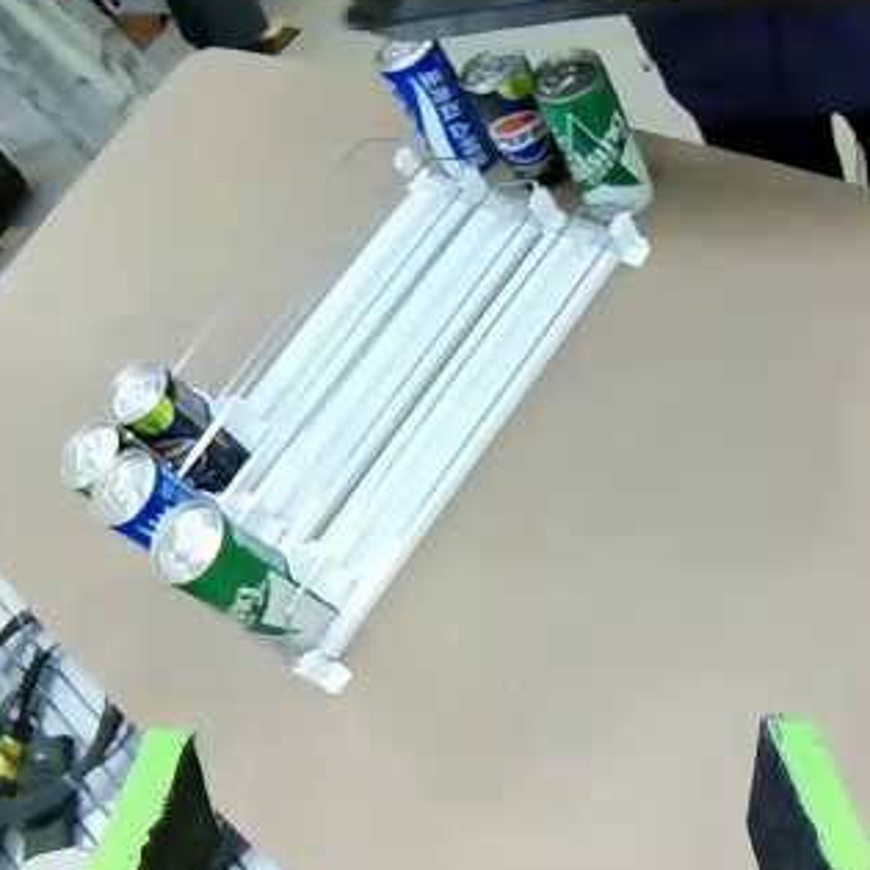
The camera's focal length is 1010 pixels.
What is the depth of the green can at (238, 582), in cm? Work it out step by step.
True size ≈ 4.7 cm
Opposite edges: (219, 609), (267, 545)
Size in the image = √((267 − 219)² + (609 − 545)²) = 80 px
Depth = focal length × true size / size in the image = 1010 × 4.7 / 80 = 59.3 cm
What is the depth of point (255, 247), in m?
0.89
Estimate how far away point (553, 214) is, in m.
0.74
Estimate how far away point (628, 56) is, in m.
2.17
